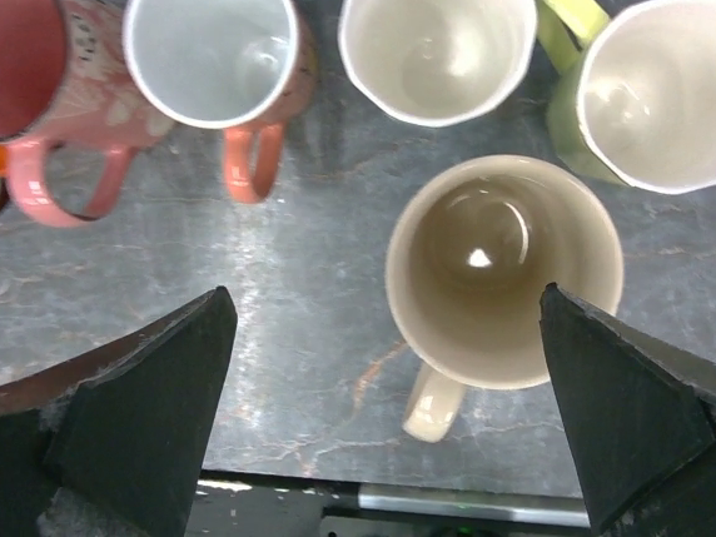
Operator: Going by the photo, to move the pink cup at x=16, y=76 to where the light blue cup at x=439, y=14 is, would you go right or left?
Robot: right
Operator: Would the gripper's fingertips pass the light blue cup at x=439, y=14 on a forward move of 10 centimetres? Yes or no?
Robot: no
